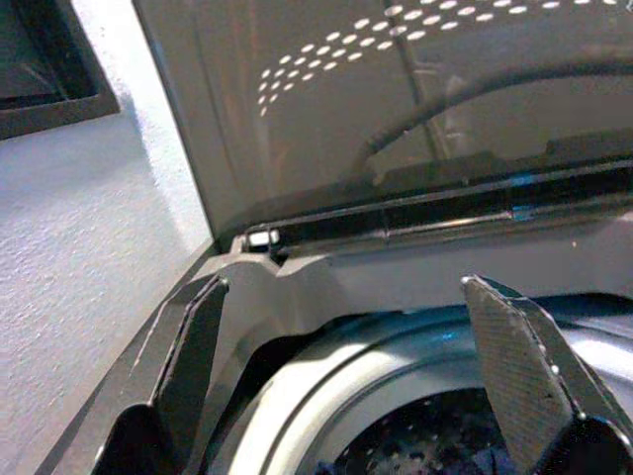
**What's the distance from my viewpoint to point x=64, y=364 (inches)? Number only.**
15.0

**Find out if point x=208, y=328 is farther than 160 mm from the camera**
No

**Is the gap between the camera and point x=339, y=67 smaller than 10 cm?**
No

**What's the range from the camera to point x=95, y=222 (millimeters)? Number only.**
434

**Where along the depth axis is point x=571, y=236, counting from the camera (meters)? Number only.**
0.288

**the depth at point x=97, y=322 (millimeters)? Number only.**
421

